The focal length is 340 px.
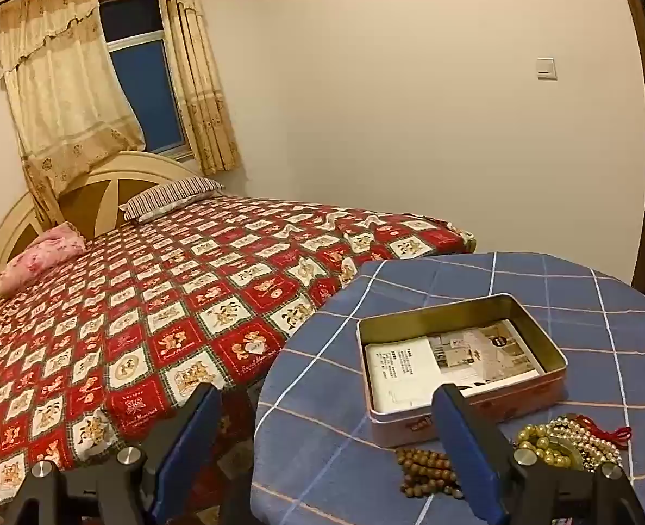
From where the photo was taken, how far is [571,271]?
1.483 ft

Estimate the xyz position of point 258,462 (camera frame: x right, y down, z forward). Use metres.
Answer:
(-0.059, 0.179, 0.260)

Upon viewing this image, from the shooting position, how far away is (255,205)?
1.40 metres

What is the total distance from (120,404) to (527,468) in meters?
0.48

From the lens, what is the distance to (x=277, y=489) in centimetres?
22.8

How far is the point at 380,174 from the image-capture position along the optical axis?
1.96 m

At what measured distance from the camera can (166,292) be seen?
704 mm

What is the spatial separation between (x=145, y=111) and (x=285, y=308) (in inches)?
86.02

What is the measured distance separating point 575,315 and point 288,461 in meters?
0.41

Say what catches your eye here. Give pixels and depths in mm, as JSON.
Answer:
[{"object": "red patterned cover", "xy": [131, 326], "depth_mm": 577}, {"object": "wooden beads", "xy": [427, 470], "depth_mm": 214}]

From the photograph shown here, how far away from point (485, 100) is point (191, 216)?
1.49 meters

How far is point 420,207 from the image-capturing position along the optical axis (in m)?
1.82

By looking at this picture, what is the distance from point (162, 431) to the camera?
0.08 meters

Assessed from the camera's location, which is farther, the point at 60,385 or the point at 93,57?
the point at 93,57

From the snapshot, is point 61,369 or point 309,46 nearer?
point 61,369

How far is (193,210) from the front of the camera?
167.3cm

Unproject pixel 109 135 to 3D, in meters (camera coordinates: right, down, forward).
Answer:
(-1.377, -0.869, 1.750)
